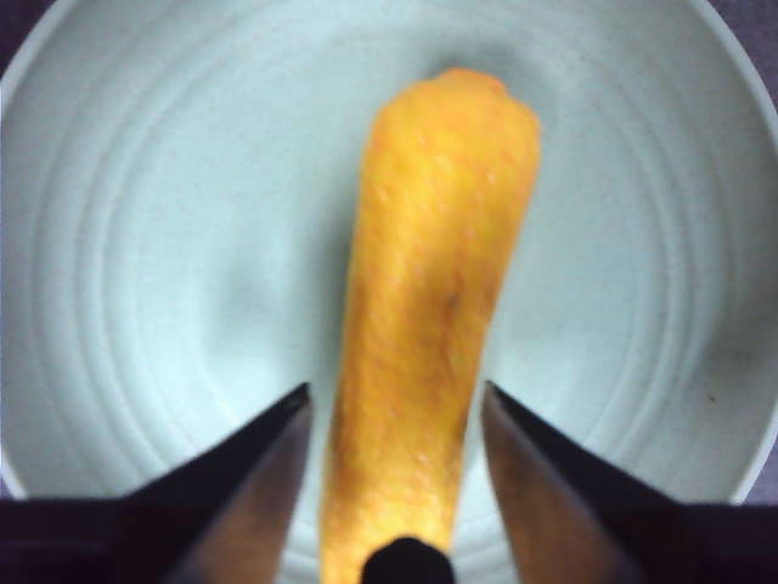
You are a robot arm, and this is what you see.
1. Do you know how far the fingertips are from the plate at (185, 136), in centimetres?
About 8.7 centimetres.
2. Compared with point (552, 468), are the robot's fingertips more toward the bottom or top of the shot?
Top.
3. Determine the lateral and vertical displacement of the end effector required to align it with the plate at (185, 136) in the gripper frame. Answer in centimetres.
Left by 5.6 centimetres; up by 5.8 centimetres.
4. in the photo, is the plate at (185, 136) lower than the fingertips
No.
